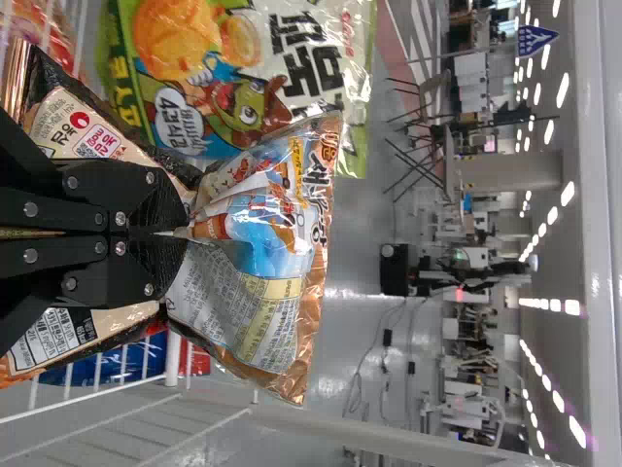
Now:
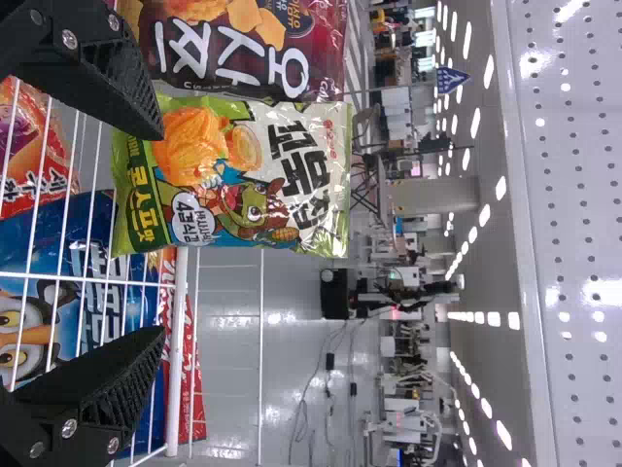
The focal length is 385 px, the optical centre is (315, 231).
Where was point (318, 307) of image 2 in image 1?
[376, 283]
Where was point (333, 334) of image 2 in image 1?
[392, 310]
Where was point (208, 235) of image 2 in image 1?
[197, 140]
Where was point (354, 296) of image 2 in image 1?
[415, 273]
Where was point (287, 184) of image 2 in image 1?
[289, 83]
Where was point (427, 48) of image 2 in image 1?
[509, 9]
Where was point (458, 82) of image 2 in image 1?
[543, 42]
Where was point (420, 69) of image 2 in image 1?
[500, 33]
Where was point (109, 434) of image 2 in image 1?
on the gripper
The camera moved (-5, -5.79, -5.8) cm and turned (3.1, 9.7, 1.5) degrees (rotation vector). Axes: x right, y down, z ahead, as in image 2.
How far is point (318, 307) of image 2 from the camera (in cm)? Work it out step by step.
Same point in image 1: (376, 283)
Lens distortion: small
Corrected for the turn = (376, 283) rotated by (-3.1, -9.7, -1.5) degrees = (312, 303)
Disparity in x = 312 - 318 = -6 px, too small to triangulate
Estimated depth ~ 384.4 cm
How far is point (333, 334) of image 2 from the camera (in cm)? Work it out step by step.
Same point in image 1: (392, 310)
Lens distortion: small
Corrected for the turn = (392, 310) rotated by (-3.1, -9.7, -1.5) degrees = (329, 329)
Disparity in y = 329 - 334 = -5 px, too small to triangulate
Estimated depth ~ 419.5 cm
